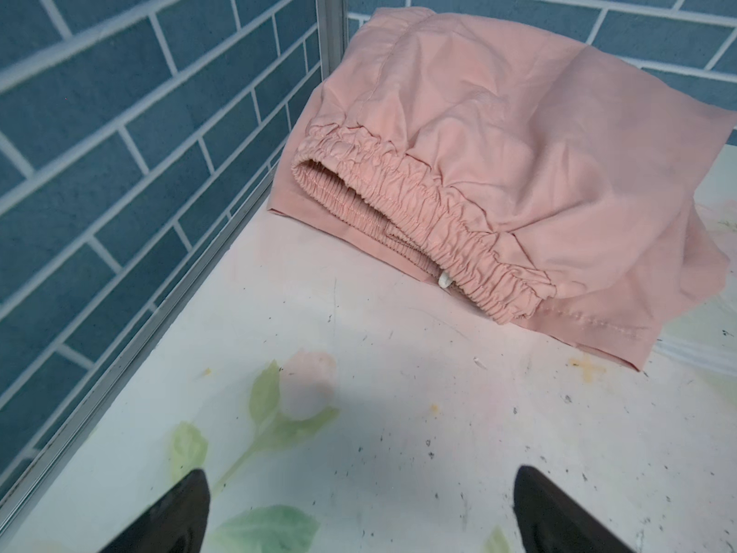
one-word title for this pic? Laundry
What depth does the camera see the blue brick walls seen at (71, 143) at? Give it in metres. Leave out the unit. 0.20
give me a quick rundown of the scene A pink garment with a gathered elastic waistband lies bunched up on a white surface with a faded floral print and scattered dark specks. Blue brick-pattern walls with white lines run along the left side and the back. Two dark gripper fingertips poke in at the bottom edge.
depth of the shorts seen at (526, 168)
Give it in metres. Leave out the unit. 0.22
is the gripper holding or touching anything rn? No, the fingers are open with nothing between them.
